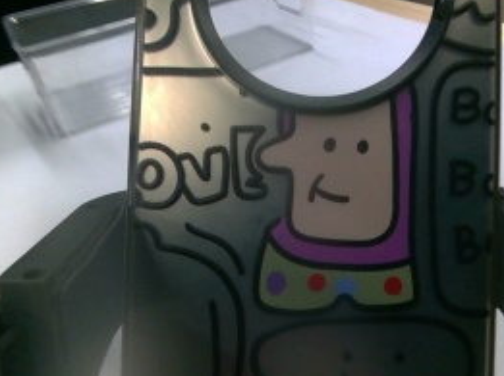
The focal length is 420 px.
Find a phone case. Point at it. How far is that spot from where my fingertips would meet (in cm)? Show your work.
Where the fingertips would meet: pixel (301, 211), depth ≈ 11.2 cm
Phone case: pixel (311, 259), depth ≈ 7.5 cm
Forward = object depth − fingertip depth = 7.5 − 11.2 = -3.7 cm
Right of the fingertips ≈ -0.1 cm
Down from the fingertips ≈ 0.6 cm
Total distance = √(forward² + right² + down²) = √((-3.7)² + (-0.1)² + 0.6²) = 3.7 cm
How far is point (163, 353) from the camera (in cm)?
7.6
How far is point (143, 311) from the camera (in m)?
0.08
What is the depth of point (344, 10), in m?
0.50
